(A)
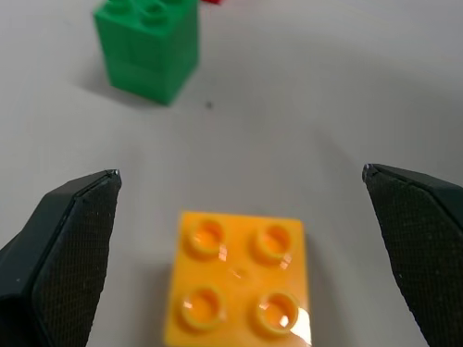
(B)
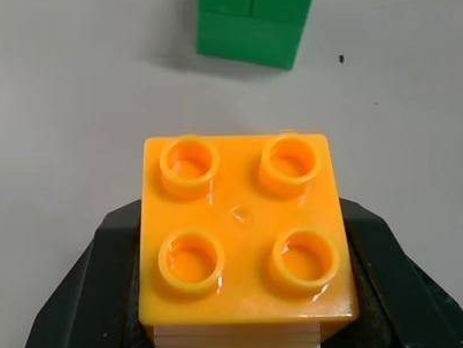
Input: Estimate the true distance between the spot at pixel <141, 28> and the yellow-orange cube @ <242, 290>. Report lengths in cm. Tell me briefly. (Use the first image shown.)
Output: Straight line: 10.0 cm.
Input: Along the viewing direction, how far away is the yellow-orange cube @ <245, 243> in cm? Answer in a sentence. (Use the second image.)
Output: It's roughly 7.3 cm from the lens.
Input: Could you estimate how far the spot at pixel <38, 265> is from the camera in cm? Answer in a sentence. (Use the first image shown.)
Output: It's about 5.8 cm away.
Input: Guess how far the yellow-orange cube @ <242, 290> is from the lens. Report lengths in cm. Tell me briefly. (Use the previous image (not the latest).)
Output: About 9.0 cm from the camera.
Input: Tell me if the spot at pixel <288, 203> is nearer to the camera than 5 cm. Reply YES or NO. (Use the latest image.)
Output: NO
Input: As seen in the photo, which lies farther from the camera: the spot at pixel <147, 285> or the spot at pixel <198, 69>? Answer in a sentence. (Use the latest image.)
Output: The spot at pixel <198, 69> is deeper.
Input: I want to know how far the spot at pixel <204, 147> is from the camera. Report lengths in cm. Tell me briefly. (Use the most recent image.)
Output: Looks like 7.8 cm.
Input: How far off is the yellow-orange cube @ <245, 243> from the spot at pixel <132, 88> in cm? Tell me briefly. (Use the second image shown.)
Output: Just about 8.2 cm.
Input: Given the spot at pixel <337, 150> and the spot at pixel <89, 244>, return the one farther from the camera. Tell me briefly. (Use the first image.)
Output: The spot at pixel <337, 150>.
